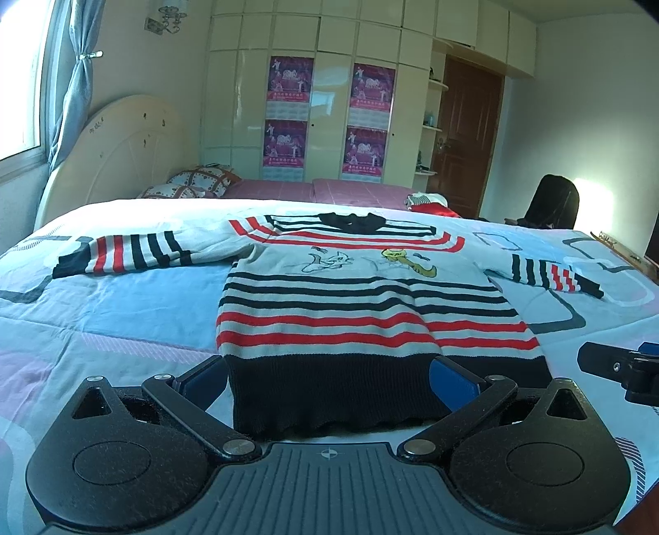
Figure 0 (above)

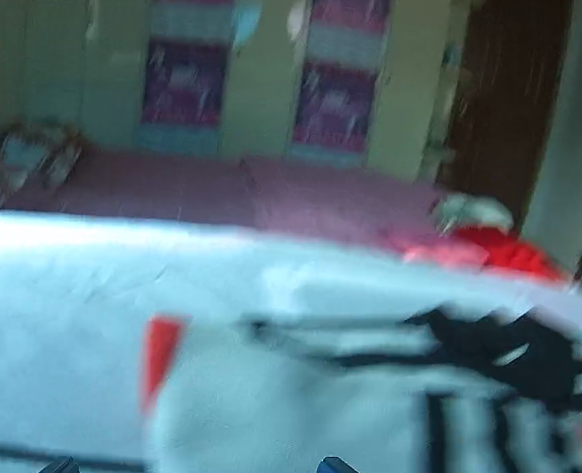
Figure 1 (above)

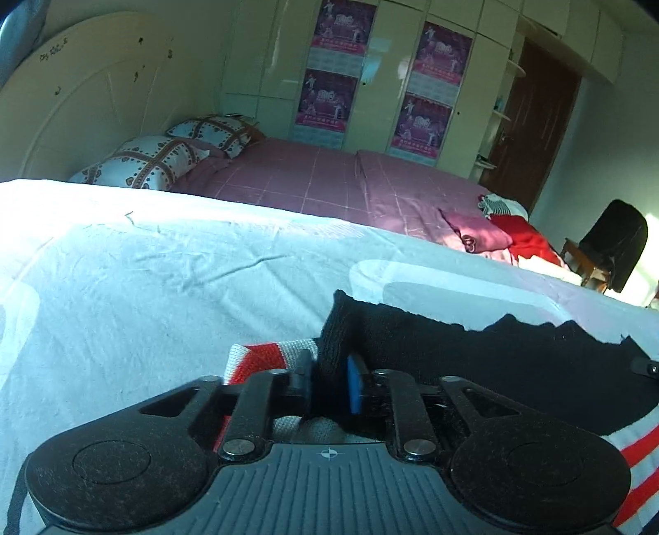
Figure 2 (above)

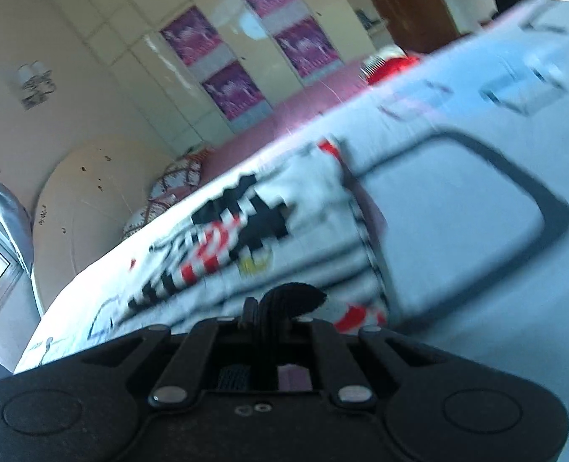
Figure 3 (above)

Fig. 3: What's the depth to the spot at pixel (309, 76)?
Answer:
2.49 m.
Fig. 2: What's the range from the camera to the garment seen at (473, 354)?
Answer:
0.18 m.
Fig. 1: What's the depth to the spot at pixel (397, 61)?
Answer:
2.53 m.
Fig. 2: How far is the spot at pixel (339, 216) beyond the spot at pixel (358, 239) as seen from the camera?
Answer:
0.71 m.
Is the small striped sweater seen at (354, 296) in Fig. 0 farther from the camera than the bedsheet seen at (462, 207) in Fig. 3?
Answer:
Yes.
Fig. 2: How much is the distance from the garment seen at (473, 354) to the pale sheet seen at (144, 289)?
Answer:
0.22 m.
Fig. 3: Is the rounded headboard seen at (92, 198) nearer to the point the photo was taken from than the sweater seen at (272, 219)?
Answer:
No.
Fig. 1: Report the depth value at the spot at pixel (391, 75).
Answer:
2.55 m.
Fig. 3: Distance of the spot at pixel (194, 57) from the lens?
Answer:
2.30 m.
